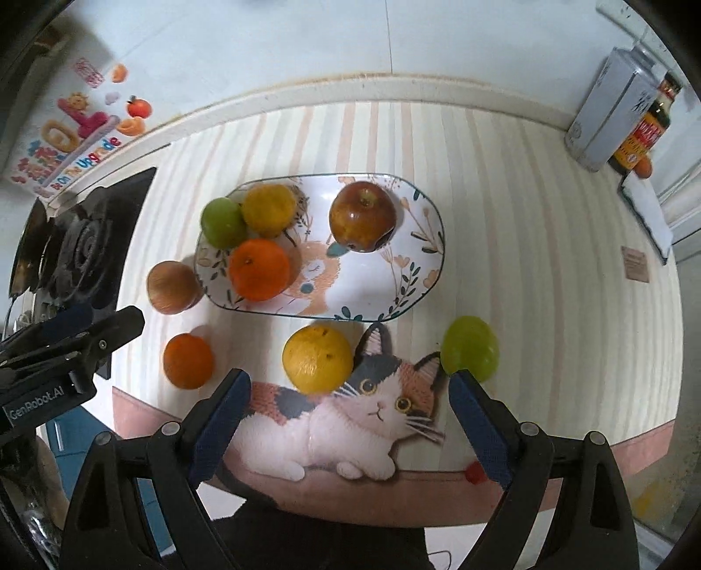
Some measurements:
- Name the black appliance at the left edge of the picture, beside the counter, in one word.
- Stove
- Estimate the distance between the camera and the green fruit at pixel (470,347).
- 21cm
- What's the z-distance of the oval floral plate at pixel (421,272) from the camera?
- 25cm
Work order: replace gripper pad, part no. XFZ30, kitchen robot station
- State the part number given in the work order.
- XFZ30
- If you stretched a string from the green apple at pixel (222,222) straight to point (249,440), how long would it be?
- 24cm
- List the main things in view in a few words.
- Fruits, patterned plate, cat picture, stove, bottle, metal tin, robot arms
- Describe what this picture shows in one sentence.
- A robot with black arms faces a striped kitchen counter where several round fruits sit on and around a decorated plate, with a cat picture at the front edge.
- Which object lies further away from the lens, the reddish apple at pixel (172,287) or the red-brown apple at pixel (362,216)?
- the reddish apple
